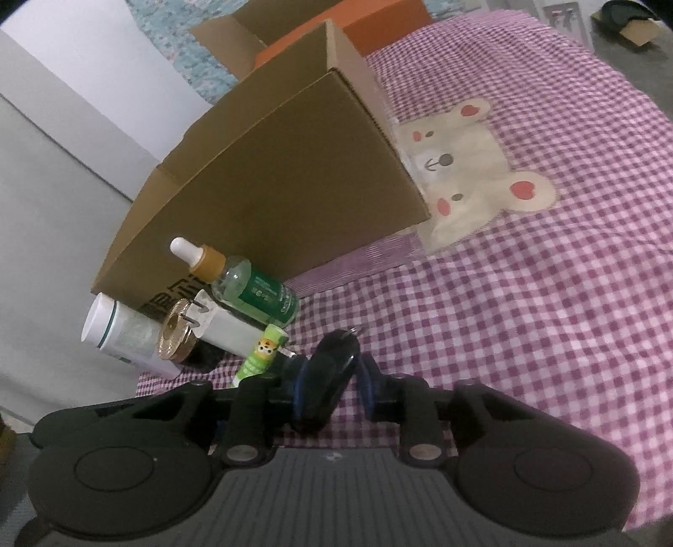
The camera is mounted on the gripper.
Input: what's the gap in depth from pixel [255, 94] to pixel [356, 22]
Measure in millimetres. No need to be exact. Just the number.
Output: 159
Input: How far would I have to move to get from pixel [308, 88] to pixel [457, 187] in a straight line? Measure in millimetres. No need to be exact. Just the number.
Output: 121
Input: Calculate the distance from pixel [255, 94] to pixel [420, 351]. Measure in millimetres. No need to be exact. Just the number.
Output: 327
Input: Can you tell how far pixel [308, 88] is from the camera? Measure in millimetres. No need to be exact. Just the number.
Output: 122
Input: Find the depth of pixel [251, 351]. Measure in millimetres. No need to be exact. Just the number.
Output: 211
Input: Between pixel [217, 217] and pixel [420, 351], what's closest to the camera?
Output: pixel [420, 351]
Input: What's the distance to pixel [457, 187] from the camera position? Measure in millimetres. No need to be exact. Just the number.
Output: 193
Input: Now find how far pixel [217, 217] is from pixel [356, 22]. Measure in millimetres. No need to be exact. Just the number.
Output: 575
